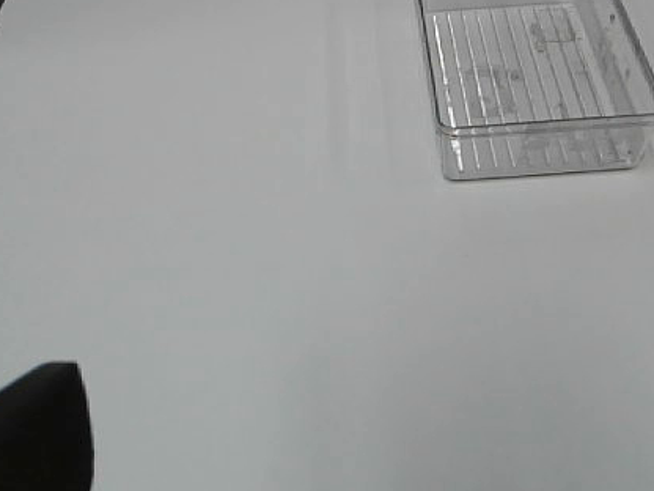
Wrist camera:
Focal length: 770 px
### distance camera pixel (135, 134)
~0.522 m.

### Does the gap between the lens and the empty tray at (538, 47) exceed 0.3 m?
Yes.

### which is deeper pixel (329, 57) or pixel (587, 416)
Pixel (329, 57).

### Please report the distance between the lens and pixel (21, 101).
~0.552 m.

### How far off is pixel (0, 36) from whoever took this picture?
~0.600 m.

